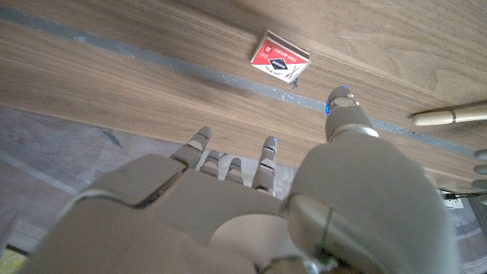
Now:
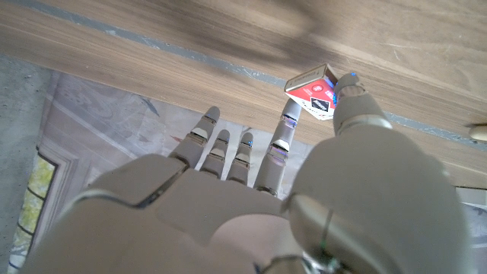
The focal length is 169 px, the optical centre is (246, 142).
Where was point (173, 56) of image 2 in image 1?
[148, 66]
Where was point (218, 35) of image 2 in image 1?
[200, 35]
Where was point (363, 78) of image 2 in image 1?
[327, 75]
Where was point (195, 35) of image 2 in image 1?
[176, 37]
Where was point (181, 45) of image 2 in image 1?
[160, 50]
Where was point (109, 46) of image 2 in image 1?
[74, 59]
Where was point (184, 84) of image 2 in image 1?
[157, 103]
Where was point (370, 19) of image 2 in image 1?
[327, 12]
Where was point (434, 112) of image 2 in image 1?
[381, 104]
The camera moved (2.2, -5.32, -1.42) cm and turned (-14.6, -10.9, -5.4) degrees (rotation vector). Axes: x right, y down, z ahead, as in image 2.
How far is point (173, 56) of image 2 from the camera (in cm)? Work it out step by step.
Match in image 1: (148, 66)
Lens distortion: small, but non-square pixels can throw off triangulation
Depth by eye ≈ 22.6 cm
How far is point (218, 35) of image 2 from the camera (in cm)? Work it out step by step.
Match in image 1: (200, 35)
Lens distortion: small, but non-square pixels can throw off triangulation
Depth by eye ≈ 16.8 cm
